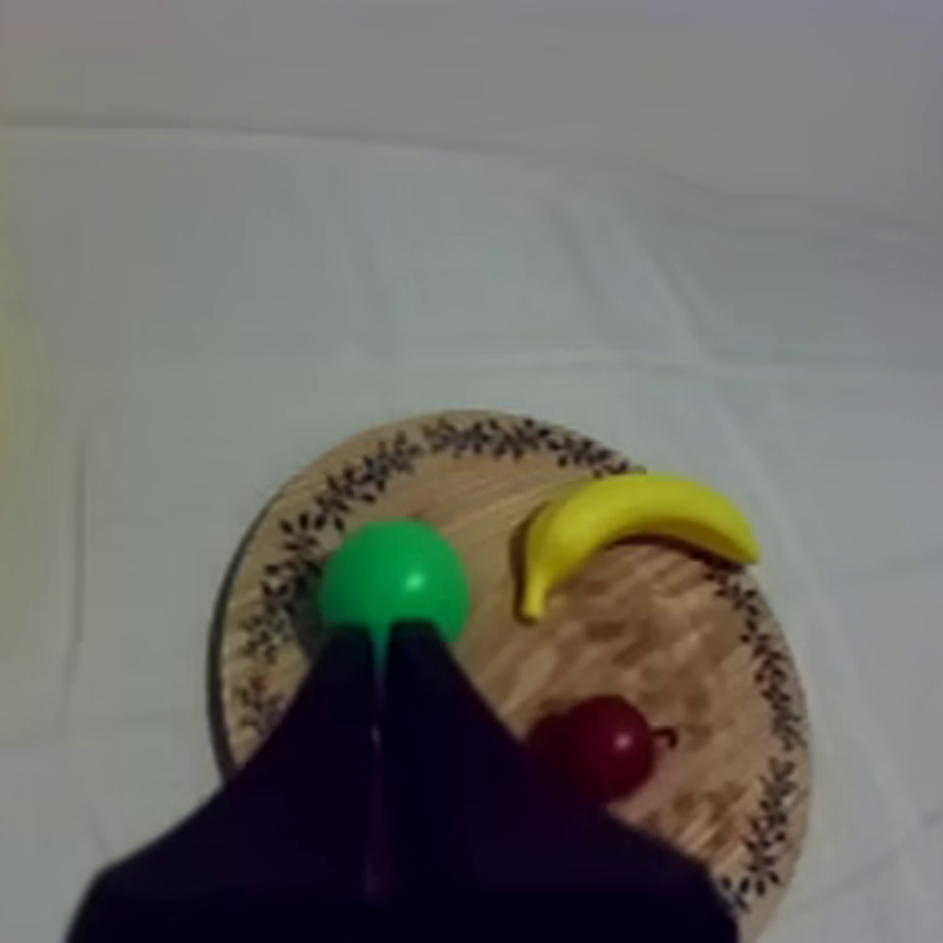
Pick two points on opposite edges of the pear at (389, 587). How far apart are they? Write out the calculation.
True size ≈ 6.7 cm
Edge pixels: (318, 607), (463, 567)
Size in the image = √((463 - 318)² + (607 - 567)²) = 150 px
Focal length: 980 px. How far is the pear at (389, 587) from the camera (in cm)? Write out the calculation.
Distance = focal length · true size / size in the image = 980 · 6.7 / 150 = 43.8 cm
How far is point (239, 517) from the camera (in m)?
0.48
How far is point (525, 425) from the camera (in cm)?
55.8
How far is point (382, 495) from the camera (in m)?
0.50
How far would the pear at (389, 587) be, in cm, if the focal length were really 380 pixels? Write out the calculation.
Distance = focal length · true size / size in the image = 380 · 6.7 / 150 = 17.0 cm
